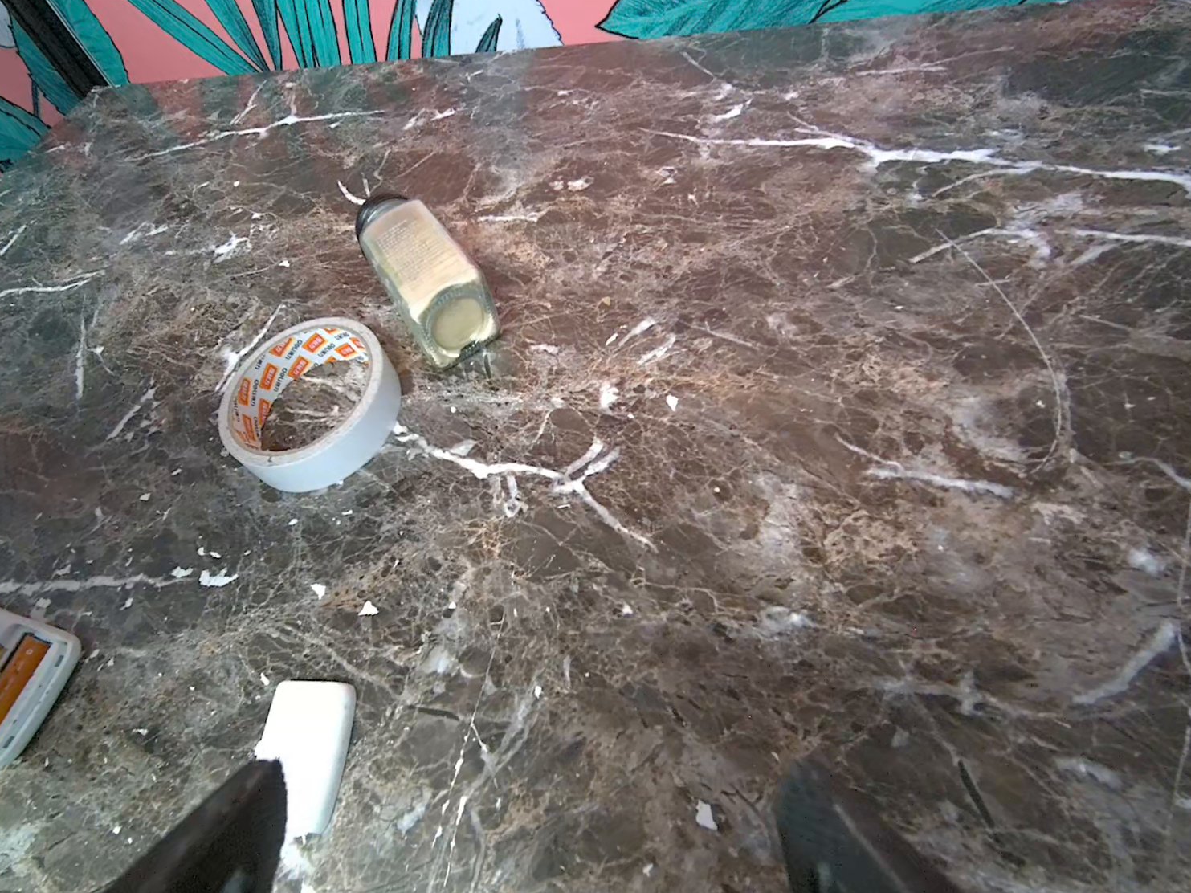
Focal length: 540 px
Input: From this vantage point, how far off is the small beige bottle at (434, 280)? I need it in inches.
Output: 10.5in
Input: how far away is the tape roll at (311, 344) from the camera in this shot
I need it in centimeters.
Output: 30.7cm
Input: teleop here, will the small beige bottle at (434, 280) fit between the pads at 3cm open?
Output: nope
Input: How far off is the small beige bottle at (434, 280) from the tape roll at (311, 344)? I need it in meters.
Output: 0.089m
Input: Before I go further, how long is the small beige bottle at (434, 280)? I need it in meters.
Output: 0.105m
